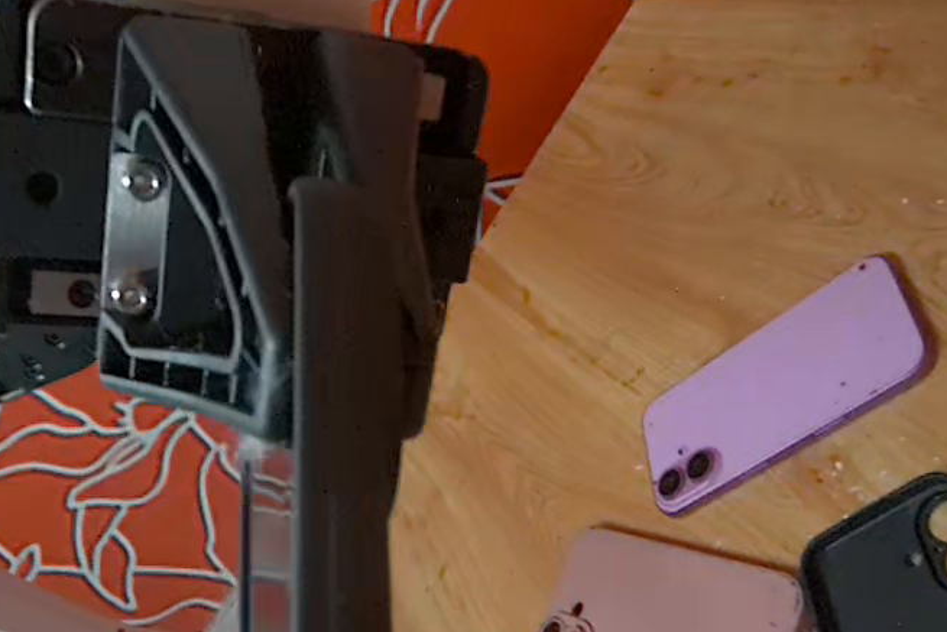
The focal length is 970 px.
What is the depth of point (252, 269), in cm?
13.7
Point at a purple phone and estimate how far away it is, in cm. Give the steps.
Pixel: (845, 347)
Edges: (648, 465), (912, 306)
Apparent span = √((912 - 648)² + (465 - 306)²) = 308 px
Physical span ≈ 14.4 cm
Depth = focal length × physical span / apparent span = 970 × 14.4 / 308 = 45.4 cm
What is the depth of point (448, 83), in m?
0.208
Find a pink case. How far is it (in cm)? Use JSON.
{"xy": [671, 624], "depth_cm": 45.3}
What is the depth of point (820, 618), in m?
0.395
